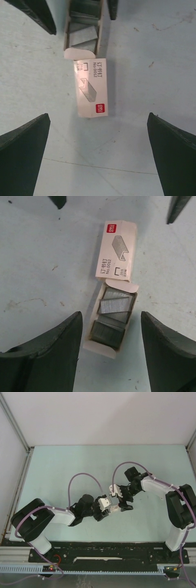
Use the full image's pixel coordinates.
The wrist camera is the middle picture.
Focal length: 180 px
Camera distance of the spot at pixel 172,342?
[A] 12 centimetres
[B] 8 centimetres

B

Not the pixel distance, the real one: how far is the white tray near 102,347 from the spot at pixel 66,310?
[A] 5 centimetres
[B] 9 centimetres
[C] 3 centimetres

A

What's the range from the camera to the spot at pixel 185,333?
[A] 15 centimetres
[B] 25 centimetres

A

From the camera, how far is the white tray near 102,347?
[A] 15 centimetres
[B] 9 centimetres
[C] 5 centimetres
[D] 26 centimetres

A

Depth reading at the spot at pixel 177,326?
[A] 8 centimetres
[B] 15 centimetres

B

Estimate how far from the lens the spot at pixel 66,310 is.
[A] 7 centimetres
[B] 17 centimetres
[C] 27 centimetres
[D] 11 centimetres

B

